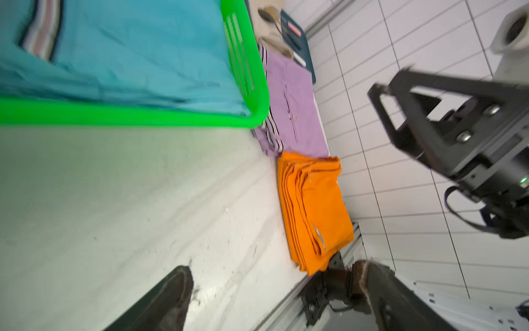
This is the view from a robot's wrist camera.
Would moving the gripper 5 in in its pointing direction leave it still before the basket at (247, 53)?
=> Yes
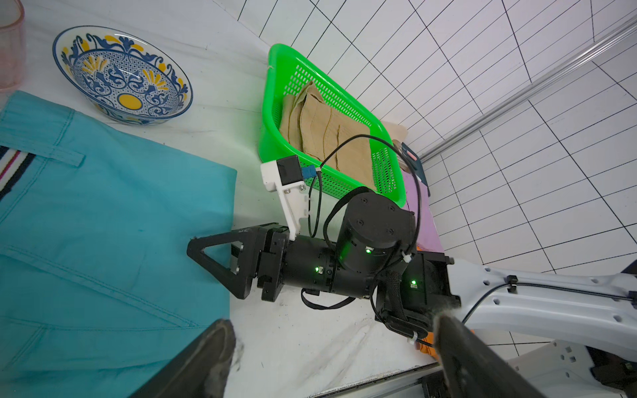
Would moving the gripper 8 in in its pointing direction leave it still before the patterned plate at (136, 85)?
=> Yes
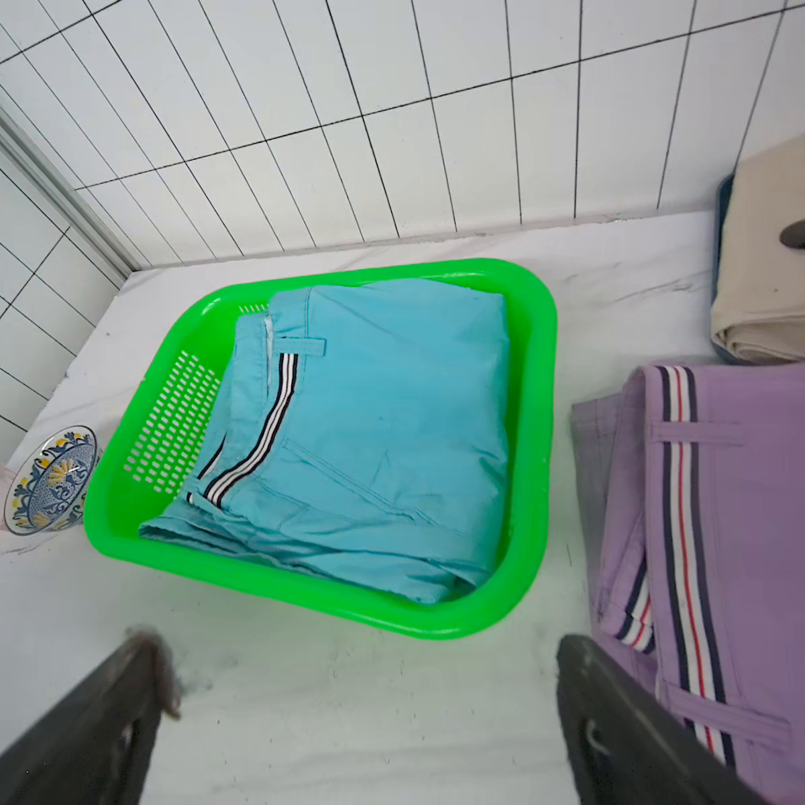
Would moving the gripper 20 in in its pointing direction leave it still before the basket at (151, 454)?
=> No
